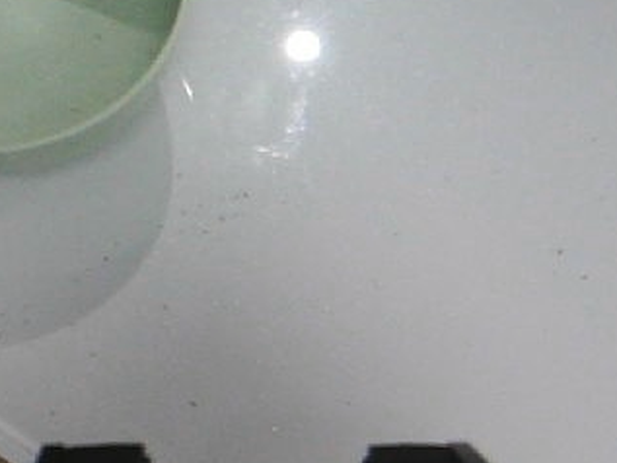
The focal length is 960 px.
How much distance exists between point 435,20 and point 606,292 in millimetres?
128

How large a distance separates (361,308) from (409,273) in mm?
23

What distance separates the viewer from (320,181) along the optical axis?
1.204ft

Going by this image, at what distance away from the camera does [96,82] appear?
1.192 ft

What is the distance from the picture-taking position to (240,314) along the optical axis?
0.344 metres

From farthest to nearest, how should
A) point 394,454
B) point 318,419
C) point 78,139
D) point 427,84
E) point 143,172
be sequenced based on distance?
point 427,84 → point 143,172 → point 318,419 → point 78,139 → point 394,454

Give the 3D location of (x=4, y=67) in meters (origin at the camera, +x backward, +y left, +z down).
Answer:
(-0.360, 0.116, -0.063)

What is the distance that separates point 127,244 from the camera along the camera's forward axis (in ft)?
1.146

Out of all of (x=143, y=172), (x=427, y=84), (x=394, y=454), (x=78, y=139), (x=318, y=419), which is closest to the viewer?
(x=394, y=454)

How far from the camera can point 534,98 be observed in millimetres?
390

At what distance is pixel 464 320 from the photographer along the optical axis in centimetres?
35.2

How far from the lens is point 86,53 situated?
0.367 m

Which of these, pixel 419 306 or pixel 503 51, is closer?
pixel 419 306

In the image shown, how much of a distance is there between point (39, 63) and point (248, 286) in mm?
118

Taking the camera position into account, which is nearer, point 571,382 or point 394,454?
point 394,454

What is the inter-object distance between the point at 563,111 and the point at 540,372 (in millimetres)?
107

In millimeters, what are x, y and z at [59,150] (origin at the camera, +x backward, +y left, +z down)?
(-315, 83, -27)

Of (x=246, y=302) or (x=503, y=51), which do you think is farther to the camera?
(x=503, y=51)

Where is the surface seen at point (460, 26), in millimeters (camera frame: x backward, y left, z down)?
(-399, -61, -83)

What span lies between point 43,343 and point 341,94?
15.0 centimetres

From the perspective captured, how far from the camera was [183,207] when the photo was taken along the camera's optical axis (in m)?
0.357

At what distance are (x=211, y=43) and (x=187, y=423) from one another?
15.2cm

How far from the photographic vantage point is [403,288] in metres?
0.354
